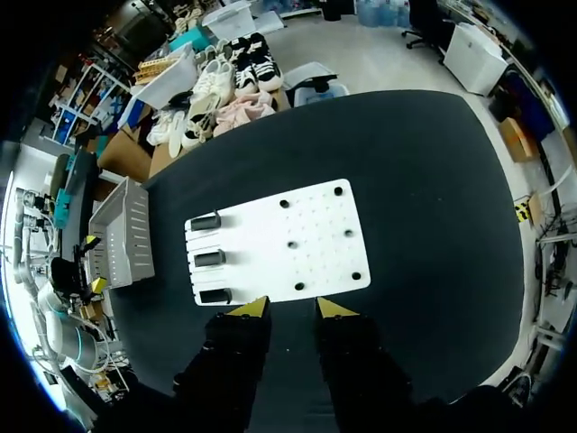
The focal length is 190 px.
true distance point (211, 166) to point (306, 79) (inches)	47
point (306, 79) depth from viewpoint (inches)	41
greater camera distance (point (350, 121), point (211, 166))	point (211, 166)
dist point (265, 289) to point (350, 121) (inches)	12
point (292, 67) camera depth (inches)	49
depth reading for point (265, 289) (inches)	11
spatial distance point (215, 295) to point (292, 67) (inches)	71
